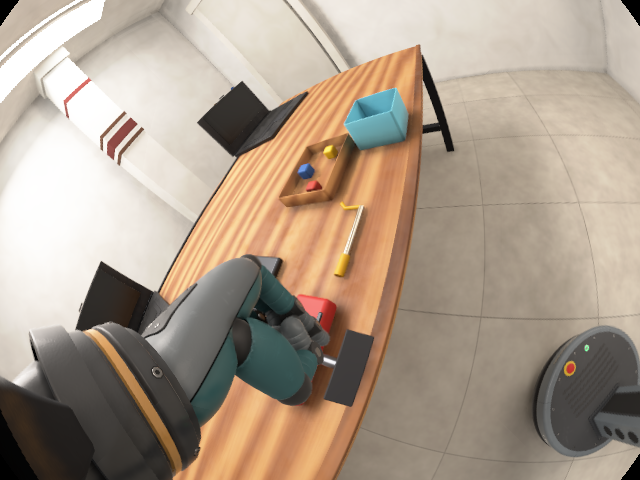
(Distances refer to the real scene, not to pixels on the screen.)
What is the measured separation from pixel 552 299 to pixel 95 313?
6.603 feet

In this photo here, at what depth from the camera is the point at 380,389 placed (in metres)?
0.86

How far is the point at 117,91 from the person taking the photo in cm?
151.1

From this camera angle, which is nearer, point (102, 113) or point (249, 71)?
point (102, 113)

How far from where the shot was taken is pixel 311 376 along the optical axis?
119 millimetres

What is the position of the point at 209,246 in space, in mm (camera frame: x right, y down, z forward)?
(-416, 24, 806)

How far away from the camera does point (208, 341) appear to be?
0.07 metres

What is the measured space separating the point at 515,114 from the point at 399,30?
1.39m

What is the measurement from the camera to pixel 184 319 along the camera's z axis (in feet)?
0.24

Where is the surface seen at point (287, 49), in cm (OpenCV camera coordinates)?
(-35.8, -209.8, 193.4)

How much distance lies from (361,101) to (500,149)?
46.86 inches

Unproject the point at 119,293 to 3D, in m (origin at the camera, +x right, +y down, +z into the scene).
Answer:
(-0.942, 0.251, 0.782)

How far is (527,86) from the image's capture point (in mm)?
1146

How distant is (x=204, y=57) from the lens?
2.30m

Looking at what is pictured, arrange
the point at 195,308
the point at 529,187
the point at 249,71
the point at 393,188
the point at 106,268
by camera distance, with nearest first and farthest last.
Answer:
1. the point at 195,308
2. the point at 393,188
3. the point at 106,268
4. the point at 529,187
5. the point at 249,71

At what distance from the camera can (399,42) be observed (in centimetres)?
166.1

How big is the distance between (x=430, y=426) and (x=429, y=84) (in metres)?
1.67

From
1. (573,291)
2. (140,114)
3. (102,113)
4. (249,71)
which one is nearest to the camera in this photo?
(573,291)

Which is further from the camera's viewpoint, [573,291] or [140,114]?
[140,114]

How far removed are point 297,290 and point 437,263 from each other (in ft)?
2.82

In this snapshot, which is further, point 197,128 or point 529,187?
point 197,128

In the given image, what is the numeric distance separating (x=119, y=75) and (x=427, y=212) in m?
3.44

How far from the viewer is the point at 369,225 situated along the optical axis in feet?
1.40
